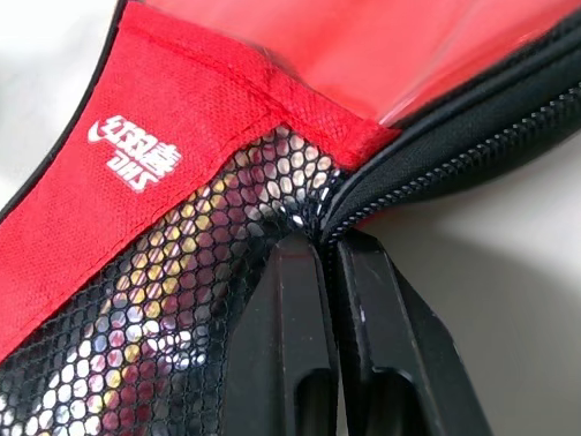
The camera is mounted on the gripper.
which nearer pixel x=189, y=323 or pixel x=31, y=216 ... Pixel x=189, y=323.
pixel x=119, y=163 depth estimate ... 10.9 cm.
pixel x=57, y=337 z-depth ... 11.0 cm.
pixel x=126, y=324 depth ... 10.4 cm.
pixel x=353, y=172 z-depth ... 8.8 cm.
